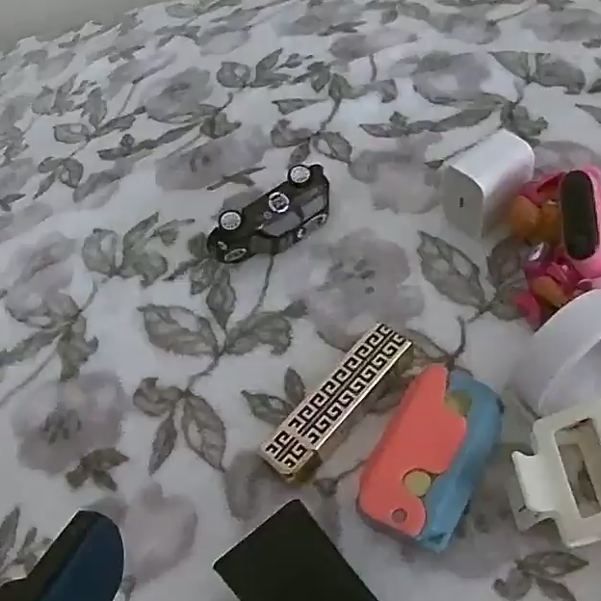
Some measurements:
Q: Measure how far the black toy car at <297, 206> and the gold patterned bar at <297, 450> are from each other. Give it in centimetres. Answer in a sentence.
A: Measured in 3D, the distance from the black toy car at <297, 206> to the gold patterned bar at <297, 450> is 13.0 centimeters.
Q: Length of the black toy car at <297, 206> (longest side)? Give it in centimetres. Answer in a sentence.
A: The physical length of the black toy car at <297, 206> comes to roughly 7.1 centimeters.
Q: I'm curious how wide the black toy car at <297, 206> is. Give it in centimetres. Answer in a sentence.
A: The width across the black toy car at <297, 206> works out to 3.1 centimeters.
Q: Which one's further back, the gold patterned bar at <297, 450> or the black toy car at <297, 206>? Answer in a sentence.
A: Comparing how far the gold patterned bar at <297, 450> and the black toy car at <297, 206> are from the camera, the farther is the black toy car.
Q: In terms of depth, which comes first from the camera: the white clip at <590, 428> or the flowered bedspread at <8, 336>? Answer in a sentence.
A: Between the white clip at <590, 428> and the flowered bedspread at <8, 336>, the lens is nearest to the white clip.
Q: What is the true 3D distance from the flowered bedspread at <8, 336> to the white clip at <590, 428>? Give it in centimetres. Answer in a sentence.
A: The estimated distance from the white clip at <590, 428> to the flowered bedspread at <8, 336> is 32.6 centimeters.
